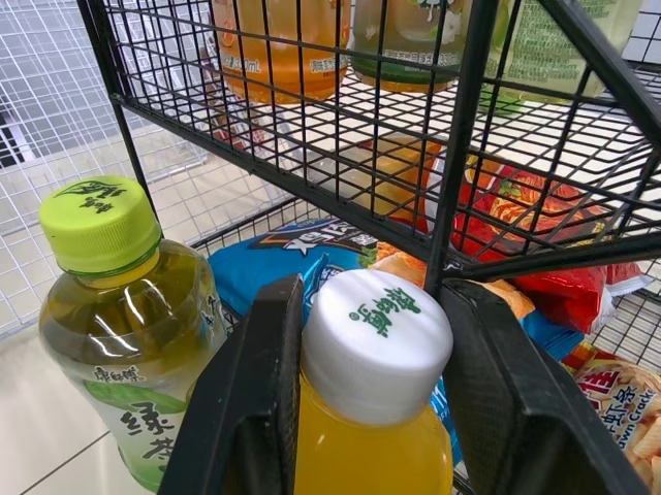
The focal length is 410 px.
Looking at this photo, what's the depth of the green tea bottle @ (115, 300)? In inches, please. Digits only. 5.1
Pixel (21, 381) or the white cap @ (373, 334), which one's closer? white cap @ (373, 334)
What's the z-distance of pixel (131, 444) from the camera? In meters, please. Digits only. 0.161
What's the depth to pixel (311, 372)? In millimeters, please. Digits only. 83
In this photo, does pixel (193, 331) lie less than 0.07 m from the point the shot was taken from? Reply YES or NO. NO
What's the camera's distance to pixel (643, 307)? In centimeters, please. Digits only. 31.2
